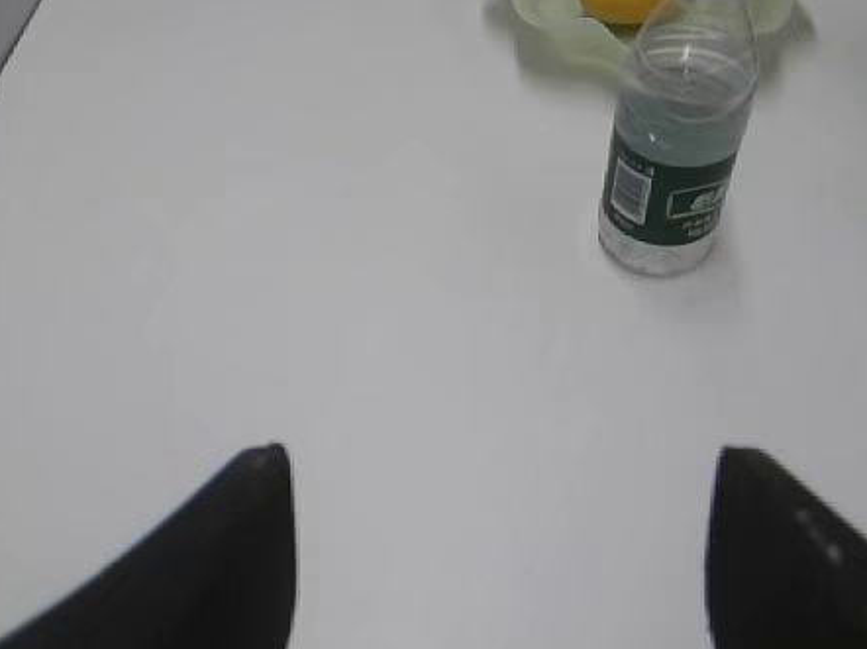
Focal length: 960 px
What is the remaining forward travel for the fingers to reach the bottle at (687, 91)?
0.301 metres
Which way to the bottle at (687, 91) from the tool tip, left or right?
Right
